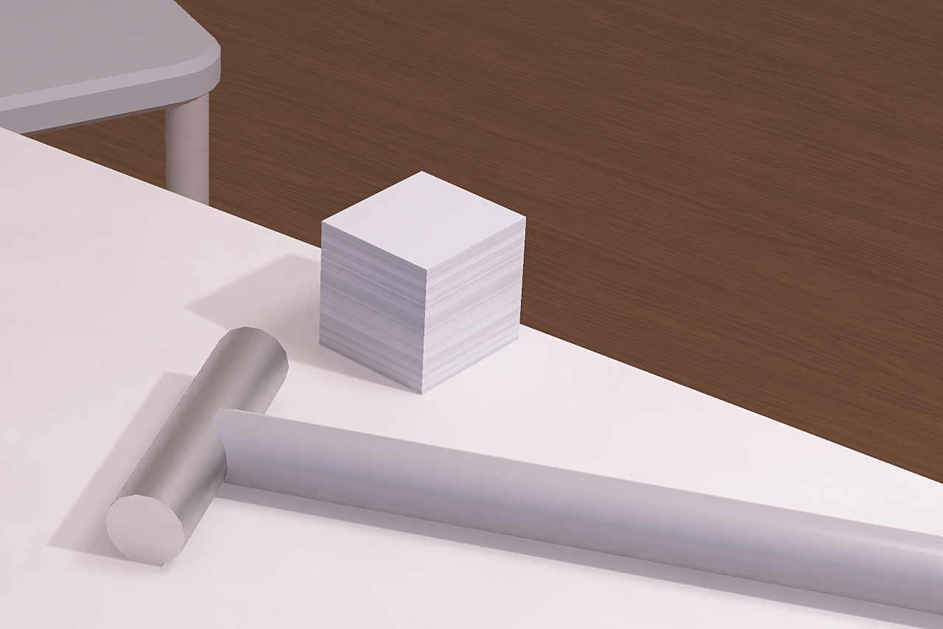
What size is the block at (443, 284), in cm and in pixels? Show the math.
Real span ≈ 7.3 cm
Edge pixels: (320, 276), (521, 289)
Span in the image = √((521 − 320)² + (289 − 276)²) = 201 px
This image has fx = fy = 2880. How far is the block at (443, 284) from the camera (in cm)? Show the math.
Distance = focal length × real span / span in the image = 2880 × 7.3 / 201 = 104.6 cm
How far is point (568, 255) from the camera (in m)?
2.567
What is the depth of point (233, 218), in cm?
112.9
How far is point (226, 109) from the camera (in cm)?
278.6
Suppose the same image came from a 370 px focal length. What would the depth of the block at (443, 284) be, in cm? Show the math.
Distance = focal length × real span / span in the image = 370 × 7.3 / 201 = 13.4 cm
